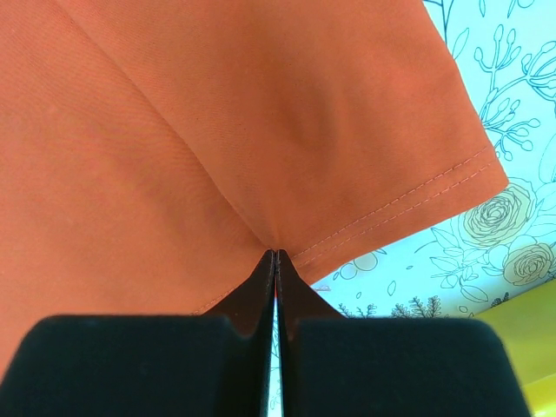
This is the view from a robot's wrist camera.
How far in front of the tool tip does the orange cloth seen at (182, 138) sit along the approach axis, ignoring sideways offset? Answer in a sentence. Only counting the approach direction, the orange cloth seen at (182, 138) is forward of the fingertip plane by 2.8 cm.
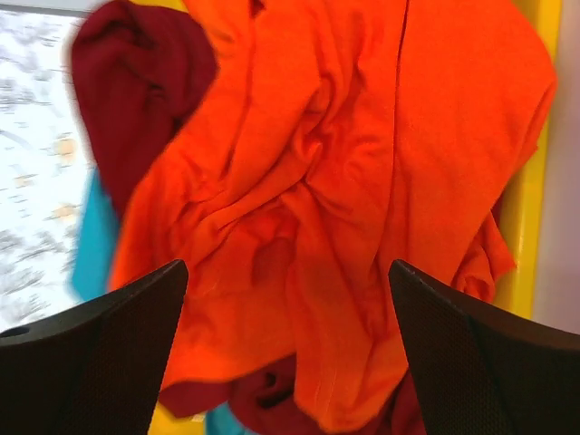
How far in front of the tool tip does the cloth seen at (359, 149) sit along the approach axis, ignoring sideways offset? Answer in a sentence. Only counting the approach direction, the cloth seen at (359, 149) is forward of the fingertip plane by 7.0 cm.
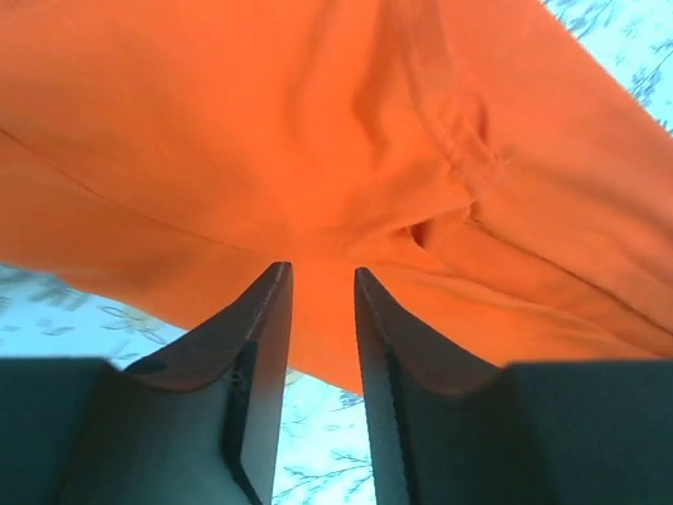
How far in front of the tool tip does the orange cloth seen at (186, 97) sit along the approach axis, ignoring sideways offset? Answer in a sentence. Only counting the approach direction, the orange cloth seen at (186, 97) is forward of the fingertip plane by 8.2 cm.
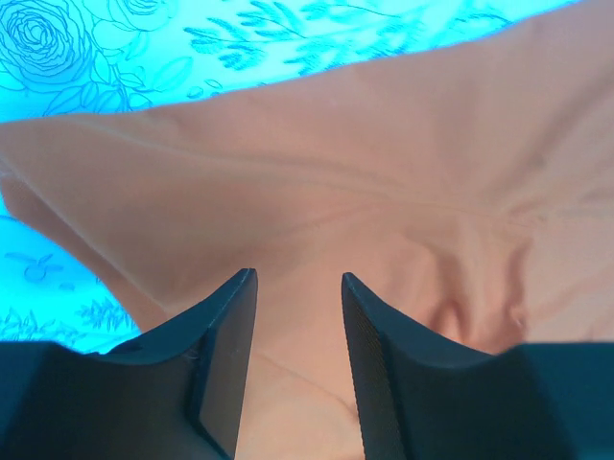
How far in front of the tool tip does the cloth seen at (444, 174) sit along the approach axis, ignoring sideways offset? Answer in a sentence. Only counting the approach direction, the cloth seen at (444, 174) is forward of the fingertip plane by 7.8 cm.
